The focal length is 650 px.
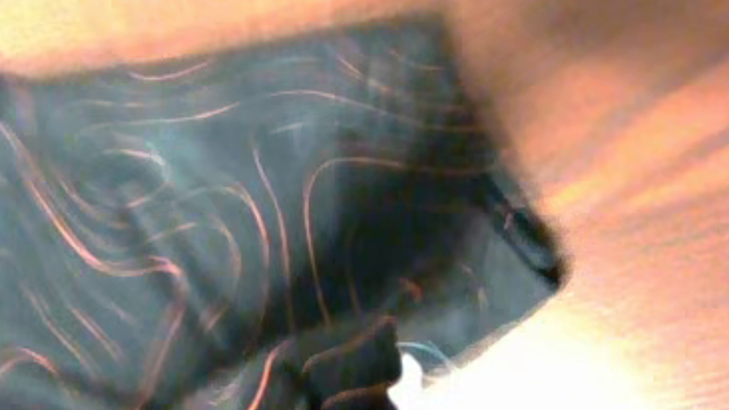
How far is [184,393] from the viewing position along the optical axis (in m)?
0.283

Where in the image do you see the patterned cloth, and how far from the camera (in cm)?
[98, 269], 30.0 cm

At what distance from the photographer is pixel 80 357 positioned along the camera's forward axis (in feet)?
0.997

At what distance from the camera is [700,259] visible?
0.706 ft

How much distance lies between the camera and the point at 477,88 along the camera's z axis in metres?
0.239

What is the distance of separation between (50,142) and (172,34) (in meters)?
0.086

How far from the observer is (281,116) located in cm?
26.7

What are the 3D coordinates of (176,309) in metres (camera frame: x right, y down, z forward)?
(-0.084, 0.046, 0.285)

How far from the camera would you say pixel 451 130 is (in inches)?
9.55

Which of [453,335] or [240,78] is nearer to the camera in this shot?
[453,335]

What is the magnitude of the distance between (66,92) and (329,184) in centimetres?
14.8

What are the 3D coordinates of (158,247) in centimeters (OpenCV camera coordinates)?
(-9.3, 1.9, 28.8)

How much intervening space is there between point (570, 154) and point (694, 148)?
0.038 m

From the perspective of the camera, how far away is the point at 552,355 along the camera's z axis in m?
0.230

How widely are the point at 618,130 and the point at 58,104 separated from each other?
25.3 cm

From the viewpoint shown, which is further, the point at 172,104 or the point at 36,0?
the point at 36,0

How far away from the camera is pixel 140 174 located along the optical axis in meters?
0.292
